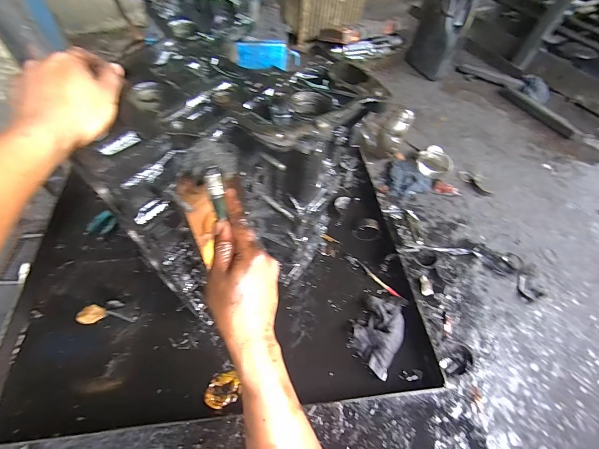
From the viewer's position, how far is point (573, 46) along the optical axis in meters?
1.565

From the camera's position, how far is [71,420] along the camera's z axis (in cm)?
54.7

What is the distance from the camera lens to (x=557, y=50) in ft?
5.477

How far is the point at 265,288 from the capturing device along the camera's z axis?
12.07 inches

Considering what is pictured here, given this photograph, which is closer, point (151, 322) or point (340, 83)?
point (340, 83)

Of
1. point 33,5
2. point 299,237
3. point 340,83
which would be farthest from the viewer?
point 33,5

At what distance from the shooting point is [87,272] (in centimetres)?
71.5

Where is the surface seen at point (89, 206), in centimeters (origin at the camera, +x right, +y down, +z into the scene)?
(-51.8, -4.5, 76.3)

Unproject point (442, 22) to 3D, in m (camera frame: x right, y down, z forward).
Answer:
(0.570, -0.808, 1.234)

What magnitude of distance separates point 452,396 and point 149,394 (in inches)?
23.53

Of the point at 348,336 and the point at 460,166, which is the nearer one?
the point at 348,336

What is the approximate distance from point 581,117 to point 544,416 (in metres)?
1.343

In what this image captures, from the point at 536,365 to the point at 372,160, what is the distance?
68.2 centimetres

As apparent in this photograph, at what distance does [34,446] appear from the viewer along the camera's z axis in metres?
0.527

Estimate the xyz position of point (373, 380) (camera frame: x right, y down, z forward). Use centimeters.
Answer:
(14.7, 30.9, 61.4)

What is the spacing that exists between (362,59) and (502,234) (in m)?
0.866

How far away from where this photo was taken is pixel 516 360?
2.231 feet

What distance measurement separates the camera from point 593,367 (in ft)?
2.256

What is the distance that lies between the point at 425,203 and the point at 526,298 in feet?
1.144

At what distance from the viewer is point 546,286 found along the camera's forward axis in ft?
2.619

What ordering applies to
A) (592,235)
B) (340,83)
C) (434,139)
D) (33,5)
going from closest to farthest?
(340,83) < (33,5) < (592,235) < (434,139)

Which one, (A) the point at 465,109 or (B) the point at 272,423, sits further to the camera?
(A) the point at 465,109

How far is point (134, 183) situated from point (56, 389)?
51.5cm
